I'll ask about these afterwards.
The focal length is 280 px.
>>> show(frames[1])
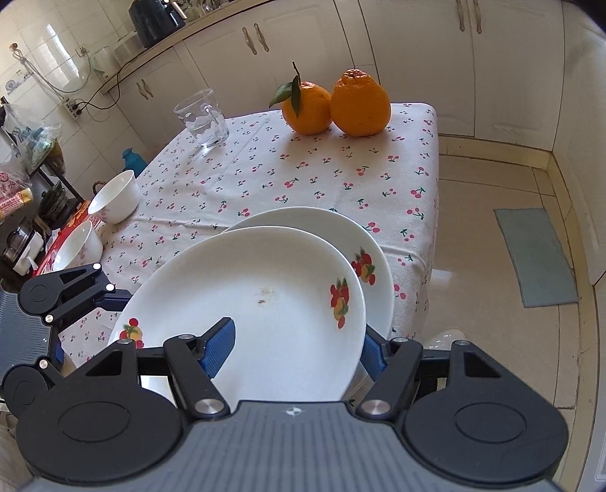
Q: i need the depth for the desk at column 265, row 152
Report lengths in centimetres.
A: 40.2 centimeters.
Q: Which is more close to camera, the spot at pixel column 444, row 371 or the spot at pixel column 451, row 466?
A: The spot at pixel column 451, row 466.
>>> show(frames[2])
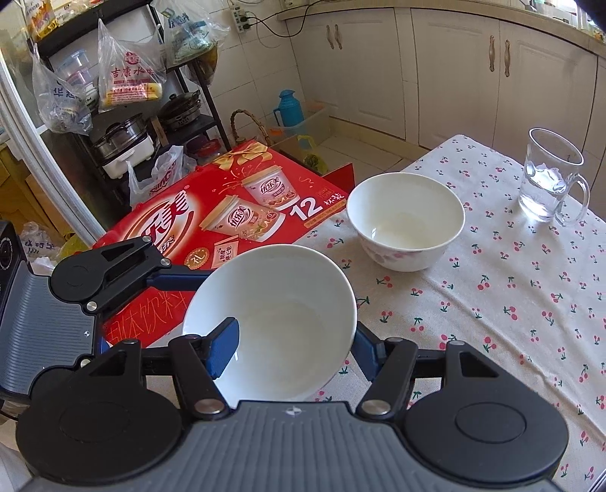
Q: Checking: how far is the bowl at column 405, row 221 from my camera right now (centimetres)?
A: 28.9 centimeters.
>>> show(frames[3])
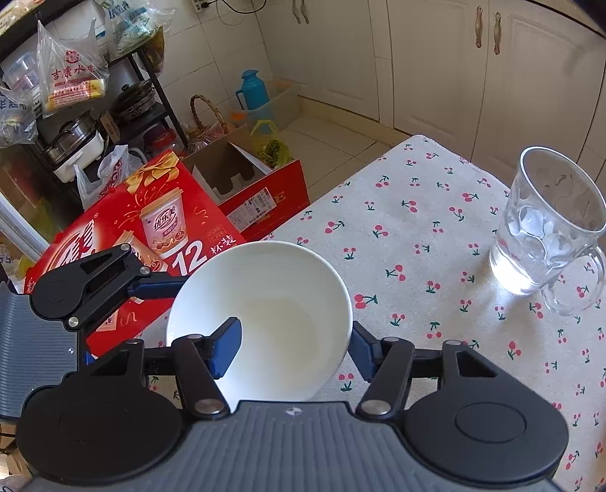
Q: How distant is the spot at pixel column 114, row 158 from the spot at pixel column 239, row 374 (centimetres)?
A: 85.4 centimeters.
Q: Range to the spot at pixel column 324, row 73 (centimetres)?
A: 114.3 centimeters.
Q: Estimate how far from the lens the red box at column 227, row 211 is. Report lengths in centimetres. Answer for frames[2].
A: 43.1 centimeters.
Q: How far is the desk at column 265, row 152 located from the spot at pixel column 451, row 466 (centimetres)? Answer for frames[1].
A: 42.4 centimeters.
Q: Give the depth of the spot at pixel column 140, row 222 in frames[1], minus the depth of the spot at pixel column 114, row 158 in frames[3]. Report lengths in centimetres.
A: -29.7 centimeters.
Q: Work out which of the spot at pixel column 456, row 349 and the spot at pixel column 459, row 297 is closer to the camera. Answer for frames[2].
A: The spot at pixel column 456, row 349.
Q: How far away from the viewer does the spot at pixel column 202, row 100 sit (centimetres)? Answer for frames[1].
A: 40.4 centimeters.
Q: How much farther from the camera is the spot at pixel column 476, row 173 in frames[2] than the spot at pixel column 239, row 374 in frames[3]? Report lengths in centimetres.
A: 17.3 centimeters.
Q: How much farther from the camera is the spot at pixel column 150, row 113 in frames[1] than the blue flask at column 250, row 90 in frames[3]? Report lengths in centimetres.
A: 25.2 centimeters.
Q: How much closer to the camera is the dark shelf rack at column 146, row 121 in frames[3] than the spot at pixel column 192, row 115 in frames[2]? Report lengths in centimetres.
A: 19.4 centimeters.
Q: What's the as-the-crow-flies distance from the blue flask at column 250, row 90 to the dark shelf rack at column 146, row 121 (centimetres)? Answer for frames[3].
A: 54.6 centimeters.
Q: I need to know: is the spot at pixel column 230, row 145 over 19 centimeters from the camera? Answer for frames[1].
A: Yes.
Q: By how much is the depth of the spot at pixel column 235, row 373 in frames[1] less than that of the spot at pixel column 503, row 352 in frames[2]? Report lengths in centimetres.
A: 2.7 centimeters.
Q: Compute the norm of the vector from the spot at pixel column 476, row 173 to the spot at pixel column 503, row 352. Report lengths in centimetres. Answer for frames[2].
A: 26.1 centimeters.
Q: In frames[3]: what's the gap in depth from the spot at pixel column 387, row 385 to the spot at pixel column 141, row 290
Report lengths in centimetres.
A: 10.2 centimeters.
